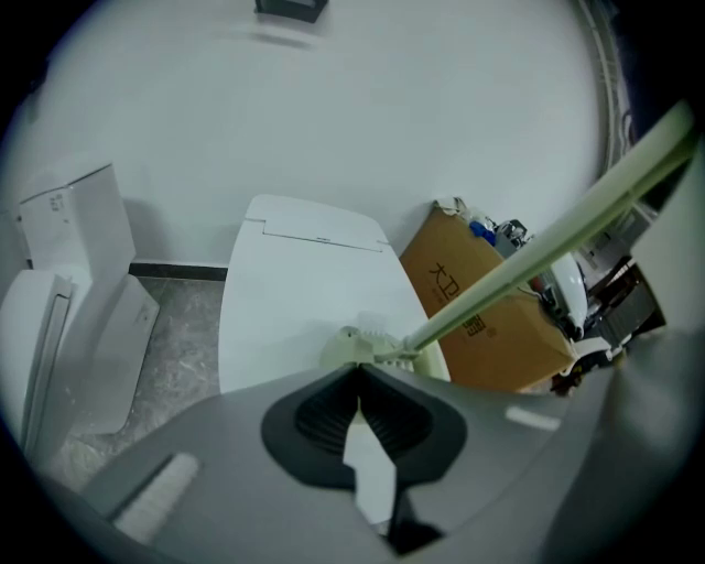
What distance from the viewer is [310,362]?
8.30 inches

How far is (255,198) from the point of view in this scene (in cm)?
38.5

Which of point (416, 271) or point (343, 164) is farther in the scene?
point (416, 271)

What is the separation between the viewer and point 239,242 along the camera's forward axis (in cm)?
28.0

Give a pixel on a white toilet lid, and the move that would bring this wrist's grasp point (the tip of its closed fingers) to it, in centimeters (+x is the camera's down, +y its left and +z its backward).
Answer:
(308, 286), offset (-4.4, 9.1, -17.7)

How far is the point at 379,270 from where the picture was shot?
1.300 ft

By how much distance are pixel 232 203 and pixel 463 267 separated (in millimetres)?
887

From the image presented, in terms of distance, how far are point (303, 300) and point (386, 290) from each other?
0.590 feet

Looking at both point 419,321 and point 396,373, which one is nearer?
point 396,373

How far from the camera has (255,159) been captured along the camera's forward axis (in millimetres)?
398

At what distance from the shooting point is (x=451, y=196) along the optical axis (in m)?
0.672

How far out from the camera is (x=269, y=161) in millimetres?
419

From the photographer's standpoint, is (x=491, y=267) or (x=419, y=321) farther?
(x=491, y=267)

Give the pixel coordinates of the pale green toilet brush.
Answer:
(528, 264)

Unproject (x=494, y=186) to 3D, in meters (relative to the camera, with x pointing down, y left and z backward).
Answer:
(-0.508, -0.736, -0.661)

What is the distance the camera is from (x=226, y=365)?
0.163 meters

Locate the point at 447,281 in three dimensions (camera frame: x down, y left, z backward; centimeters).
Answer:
(-0.2, -38.2, -64.1)

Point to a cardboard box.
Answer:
[496, 331]

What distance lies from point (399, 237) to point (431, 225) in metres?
0.166

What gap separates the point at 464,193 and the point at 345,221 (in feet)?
2.119
